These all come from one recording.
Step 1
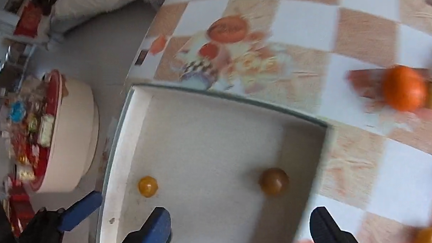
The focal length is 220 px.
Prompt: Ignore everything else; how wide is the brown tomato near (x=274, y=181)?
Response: 0.9 inches

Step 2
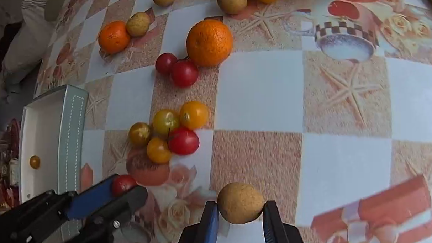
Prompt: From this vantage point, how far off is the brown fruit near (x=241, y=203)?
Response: 4.4 inches

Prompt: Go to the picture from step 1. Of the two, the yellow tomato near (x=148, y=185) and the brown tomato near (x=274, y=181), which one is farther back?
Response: the yellow tomato

